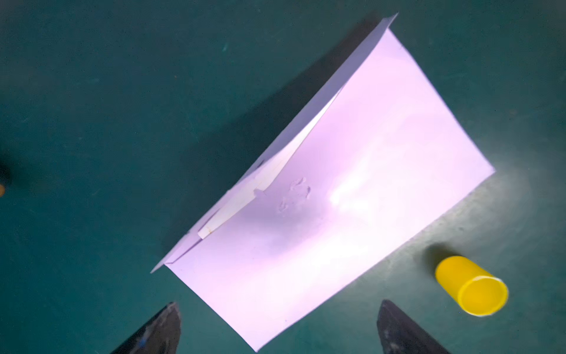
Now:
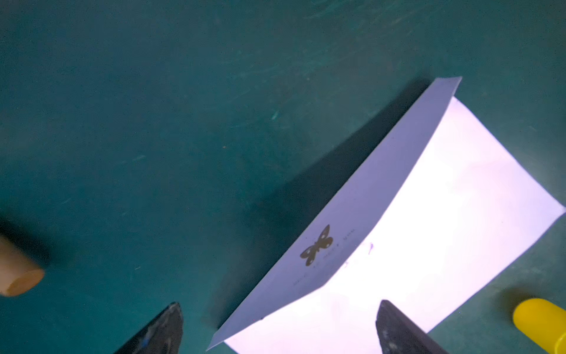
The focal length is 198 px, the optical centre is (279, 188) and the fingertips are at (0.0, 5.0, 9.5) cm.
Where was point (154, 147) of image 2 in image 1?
[107, 70]
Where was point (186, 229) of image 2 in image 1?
[138, 158]
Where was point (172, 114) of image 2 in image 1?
[124, 36]
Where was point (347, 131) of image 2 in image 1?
[295, 70]
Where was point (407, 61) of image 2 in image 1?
[357, 1]
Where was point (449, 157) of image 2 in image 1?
[388, 105]
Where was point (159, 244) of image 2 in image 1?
[113, 171]
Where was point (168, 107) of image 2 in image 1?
[120, 27]
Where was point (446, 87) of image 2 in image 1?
[386, 26]
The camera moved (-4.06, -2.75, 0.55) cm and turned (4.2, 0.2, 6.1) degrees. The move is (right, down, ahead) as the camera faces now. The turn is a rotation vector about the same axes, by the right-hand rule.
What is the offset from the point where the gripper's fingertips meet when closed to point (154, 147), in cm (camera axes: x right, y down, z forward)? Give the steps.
In image 1: (107, 70)
Lens distortion: small
Corrected for the turn = (107, 70) rotated by (-4.2, -0.2, -6.1) degrees = (102, 107)
Parallax in x = 102 - 154 = -52 px
Pixels from centre = 102 - 279 = -177 px
Depth = (focal length * move right - pixels from centre * move ahead) / parallax = (198 * (-4.06) - (-177) * 0.55) / (-52) = (-803.88 - (-97.35)) / (-52) = -706.53 / (-52) = 13.6 cm
Right of the camera ≈ -8.7 cm
Down from the camera ≈ -2.6 cm
From the fingertips = (right, down, depth) - fingertips = (-8.7, -2.6, 13.6) - (0.0, 5.0, 9.5) = (-8.7, -7.6, 4.1) cm
Would closing now pinch that exact spot? no
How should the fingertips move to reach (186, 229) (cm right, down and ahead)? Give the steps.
In image 1: (138, 158)
Lens distortion: small
Corrected for the turn = (138, 158) rotated by (-4.2, -0.2, -6.1) degrees = (136, 188)
Parallax in x = 136 - 186 = -50 px
Pixels from centre = 136 - 279 = -143 px
Depth = (focal length * move right - pixels from centre * move ahead) / parallax = (198 * (-4.06) - (-143) * 0.55) / (-50) = (-803.88 - (-78.65)) / (-50) = -725.23 / (-50) = 14.5 cm
Right of the camera ≈ -6.9 cm
Down from the camera ≈ 2.8 cm
From the fingertips = (right, down, depth) - fingertips = (-6.9, 2.8, 14.5) - (0.0, 5.0, 9.5) = (-6.9, -2.2, 5.0) cm
Would closing now pinch that exact spot? no
